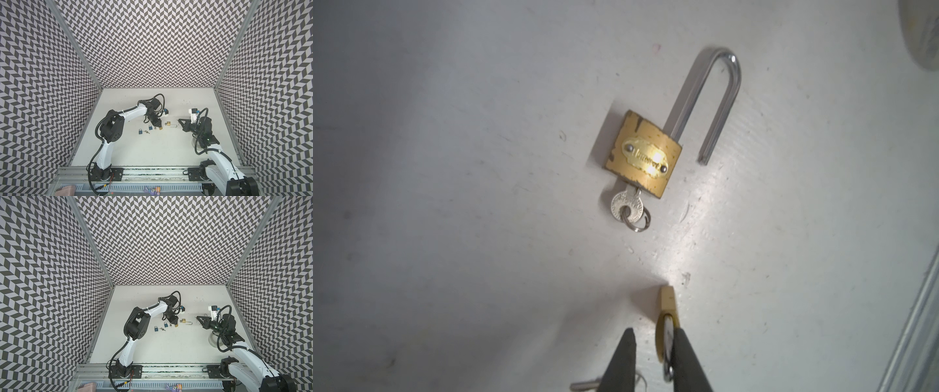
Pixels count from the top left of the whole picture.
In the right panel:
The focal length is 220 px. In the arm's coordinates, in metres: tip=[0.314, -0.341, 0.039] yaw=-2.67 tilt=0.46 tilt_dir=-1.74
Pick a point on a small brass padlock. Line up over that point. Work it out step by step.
Small brass padlock: at (665, 306)
Spot straight below the gripper: (637, 313)
Gap right in the image ≈ 0.010 m
Gap up in the image ≈ 0.011 m
Image right, in the arm's axes = (cos(yaw), sin(yaw)) = (cos(-2.67), sin(-2.67)) = (-0.891, -0.454)
Image up, in the arm's axes = (-sin(yaw), cos(yaw)) = (0.454, -0.891)
Move = gap right · image right + gap up · image up = 0.010 · (-0.891, -0.454) + 0.011 · (0.454, -0.891) = (-0.004, -0.014) m
Goal = tip + move = (0.314, -0.341) + (-0.004, -0.014) = (0.310, -0.355) m
Length of the move = √((-0.004)² + (-0.014)²) = 0.015 m
Lined up before moving (within 0.02 m)? 0.015 < 0.02, so yes
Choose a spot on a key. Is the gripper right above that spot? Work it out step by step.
Key: at (626, 201)
Spot straight below the gripper: (637, 313)
Gap right in the image ≈ -0.005 m
Gap up in the image ≈ 0.054 m
Image right, in the arm's axes = (cos(yaw), sin(yaw)) = (cos(-2.67), sin(-2.67)) = (-0.891, -0.454)
Image up, in the arm's axes = (-sin(yaw), cos(yaw)) = (0.454, -0.891)
Move = gap right · image right + gap up · image up = -0.005 · (-0.891, -0.454) + 0.054 · (0.454, -0.891) = (0.029, -0.046) m
Goal = tip + move = (0.314, -0.341) + (0.029, -0.046) = (0.343, -0.387) m
Length of the move = √(0.029² + (-0.046)²) = 0.054 m
Lined up (within 0.02 m)? 0.054 ≥ 0.02, so no
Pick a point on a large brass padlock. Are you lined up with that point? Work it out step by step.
Large brass padlock: at (644, 154)
Spot straight below the gripper: (637, 313)
Gap right in the image ≈ 0.001 m
Gap up in the image ≈ 0.075 m
Image right, in the arm's axes = (cos(yaw), sin(yaw)) = (cos(-2.67), sin(-2.67)) = (-0.891, -0.454)
Image up, in the arm's axes = (-sin(yaw), cos(yaw)) = (0.454, -0.891)
Move = gap right · image right + gap up · image up = 0.001 · (-0.891, -0.454) + 0.075 · (0.454, -0.891) = (0.033, -0.067) m
Goal = tip + move = (0.314, -0.341) + (0.033, -0.067) = (0.347, -0.408) m
Length of the move = √(0.033² + (-0.067)²) = 0.075 m
Lined up (within 0.02 m)? 0.075 ≥ 0.02, so no
